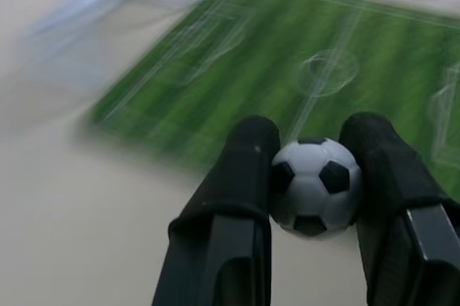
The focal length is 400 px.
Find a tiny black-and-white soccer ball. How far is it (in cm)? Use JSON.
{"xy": [313, 184], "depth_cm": 7.8}
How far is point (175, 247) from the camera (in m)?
0.061
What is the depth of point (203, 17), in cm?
31.1
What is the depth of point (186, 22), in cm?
30.7
